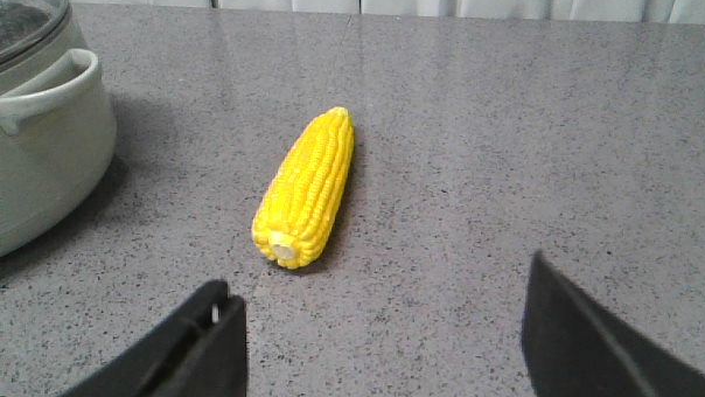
(1) Measured only along the gripper's pointing direction, how far away from the fingertips is the yellow corn, in millimetres? Number only.
Solution: 229
(2) How far to the left or right of where the gripper is pointing is the yellow corn, in millimetres?
Solution: left 54
